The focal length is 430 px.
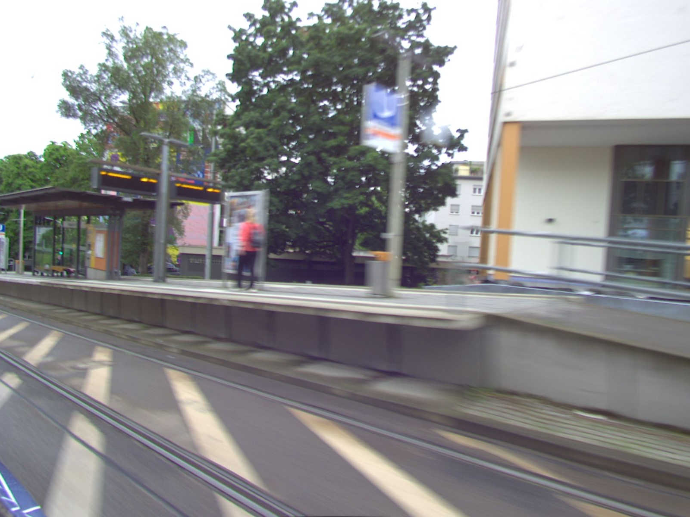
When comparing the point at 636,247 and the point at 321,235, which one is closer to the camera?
the point at 636,247

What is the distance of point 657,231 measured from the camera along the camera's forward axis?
16.5 metres

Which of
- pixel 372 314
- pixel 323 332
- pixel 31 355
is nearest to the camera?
pixel 323 332

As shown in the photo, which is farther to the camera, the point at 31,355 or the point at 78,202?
the point at 78,202

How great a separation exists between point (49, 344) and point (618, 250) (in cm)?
1874

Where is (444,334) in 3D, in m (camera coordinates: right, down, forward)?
(1.23, 0.92, 5.31)

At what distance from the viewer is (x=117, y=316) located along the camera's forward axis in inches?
360

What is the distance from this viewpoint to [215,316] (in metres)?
8.44

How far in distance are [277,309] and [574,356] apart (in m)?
7.11

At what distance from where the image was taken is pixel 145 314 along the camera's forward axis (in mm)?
8873

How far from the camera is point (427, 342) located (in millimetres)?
4744

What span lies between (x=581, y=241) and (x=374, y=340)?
14472 mm

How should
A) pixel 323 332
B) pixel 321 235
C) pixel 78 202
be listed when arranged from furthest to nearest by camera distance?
pixel 78 202 → pixel 321 235 → pixel 323 332

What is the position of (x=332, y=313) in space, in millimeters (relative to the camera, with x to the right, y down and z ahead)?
(-257, 1125, 8954)

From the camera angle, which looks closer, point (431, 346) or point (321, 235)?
point (431, 346)

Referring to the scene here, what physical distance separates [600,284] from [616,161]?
4509mm

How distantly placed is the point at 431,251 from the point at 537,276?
15.0m

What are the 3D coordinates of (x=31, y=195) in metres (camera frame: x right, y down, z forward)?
(-39.87, -7.75, 54.04)

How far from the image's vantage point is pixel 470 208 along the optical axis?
56694mm

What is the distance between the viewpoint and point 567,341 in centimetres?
513

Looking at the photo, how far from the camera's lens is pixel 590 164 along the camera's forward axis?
16.4 meters

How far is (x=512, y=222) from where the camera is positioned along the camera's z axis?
14354mm

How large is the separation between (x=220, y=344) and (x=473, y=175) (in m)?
56.5
